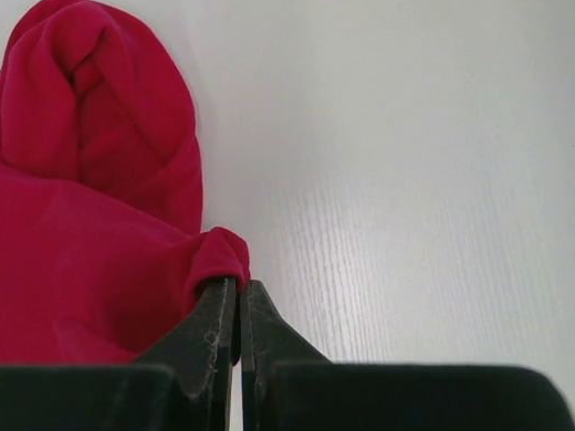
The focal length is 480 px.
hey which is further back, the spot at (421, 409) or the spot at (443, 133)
spot at (443, 133)
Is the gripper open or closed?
Closed, pinching some fabric
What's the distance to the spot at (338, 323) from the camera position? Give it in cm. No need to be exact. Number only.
31
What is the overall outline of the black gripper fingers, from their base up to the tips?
Roughly triangular, narrowing upward
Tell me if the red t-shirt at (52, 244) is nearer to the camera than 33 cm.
yes
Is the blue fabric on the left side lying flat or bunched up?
The fabric on the left is red, not blue, and it is partly bunched up.
